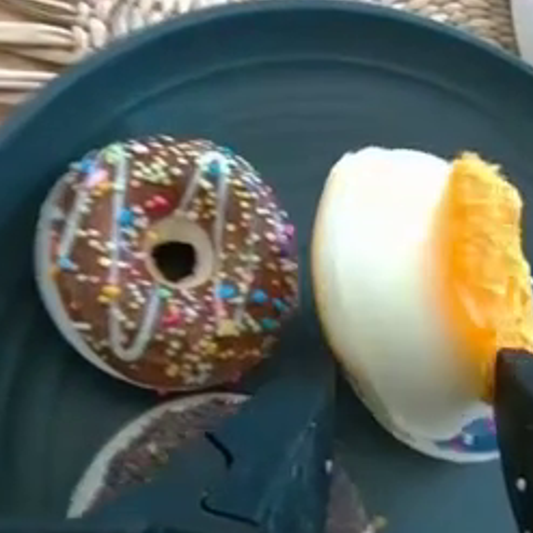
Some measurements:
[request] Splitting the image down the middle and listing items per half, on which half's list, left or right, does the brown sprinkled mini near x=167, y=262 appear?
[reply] left
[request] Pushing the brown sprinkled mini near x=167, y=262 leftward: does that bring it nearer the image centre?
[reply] no
